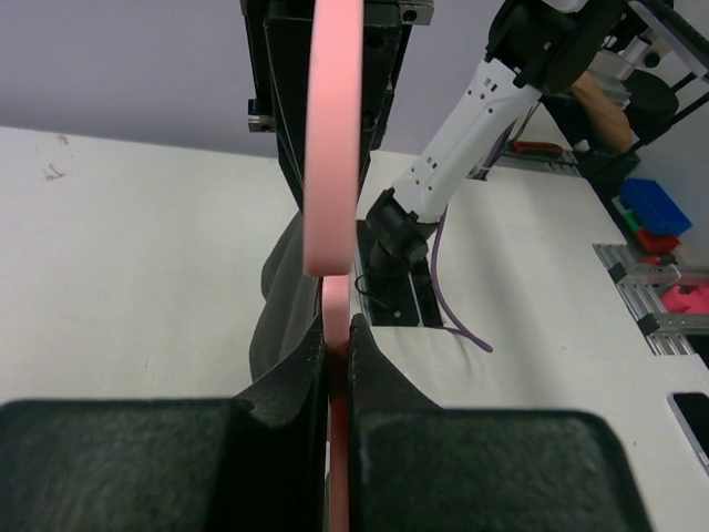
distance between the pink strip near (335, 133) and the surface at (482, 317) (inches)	24.8
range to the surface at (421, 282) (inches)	26.8
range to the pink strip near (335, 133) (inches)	3.2
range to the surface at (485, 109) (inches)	17.8
